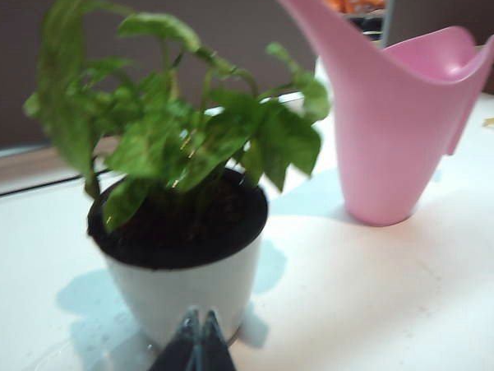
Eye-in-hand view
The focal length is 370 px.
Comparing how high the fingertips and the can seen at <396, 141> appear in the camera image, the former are lower.
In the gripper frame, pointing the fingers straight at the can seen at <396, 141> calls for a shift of 16.8cm to the right and 7.6cm down.
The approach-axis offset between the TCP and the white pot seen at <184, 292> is 11.2cm.
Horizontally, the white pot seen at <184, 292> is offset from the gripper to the left.
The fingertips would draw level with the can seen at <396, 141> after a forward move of 28.9cm.
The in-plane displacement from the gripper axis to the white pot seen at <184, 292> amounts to 2.7cm to the left and 10.7cm down.
